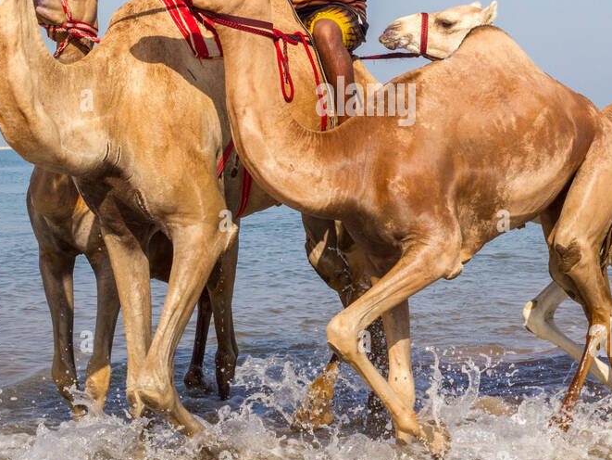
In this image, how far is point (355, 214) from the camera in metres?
5.76

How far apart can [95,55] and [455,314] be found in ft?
26.8

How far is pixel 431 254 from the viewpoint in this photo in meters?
5.53

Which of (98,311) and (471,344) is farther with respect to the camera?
(471,344)

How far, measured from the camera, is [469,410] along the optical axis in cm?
780

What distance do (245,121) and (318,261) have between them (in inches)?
98.9

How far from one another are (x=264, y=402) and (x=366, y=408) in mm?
847

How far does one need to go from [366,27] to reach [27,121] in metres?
2.74

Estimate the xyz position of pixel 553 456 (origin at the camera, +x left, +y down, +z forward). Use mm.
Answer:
(-1469, 1342, 6569)

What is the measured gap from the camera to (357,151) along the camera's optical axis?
5729mm

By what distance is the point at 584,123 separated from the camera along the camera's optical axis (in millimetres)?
6379

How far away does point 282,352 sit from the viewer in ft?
37.3

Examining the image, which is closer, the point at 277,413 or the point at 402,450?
the point at 402,450

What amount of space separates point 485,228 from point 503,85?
817 millimetres

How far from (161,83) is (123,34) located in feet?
1.46

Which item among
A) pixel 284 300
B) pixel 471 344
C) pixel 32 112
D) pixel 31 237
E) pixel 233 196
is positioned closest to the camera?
pixel 32 112

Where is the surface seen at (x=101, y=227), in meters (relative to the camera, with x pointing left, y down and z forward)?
(1.17, -0.02, 6.40)

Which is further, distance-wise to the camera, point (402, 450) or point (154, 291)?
point (154, 291)

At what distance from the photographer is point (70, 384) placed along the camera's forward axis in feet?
24.2

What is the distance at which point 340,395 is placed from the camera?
8964mm

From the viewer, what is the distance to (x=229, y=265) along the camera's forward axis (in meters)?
8.07

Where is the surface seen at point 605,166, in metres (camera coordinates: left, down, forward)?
(-1.77, -0.37, 6.40)

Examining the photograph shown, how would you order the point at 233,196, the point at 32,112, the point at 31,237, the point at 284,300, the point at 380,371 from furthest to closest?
the point at 31,237
the point at 284,300
the point at 380,371
the point at 233,196
the point at 32,112
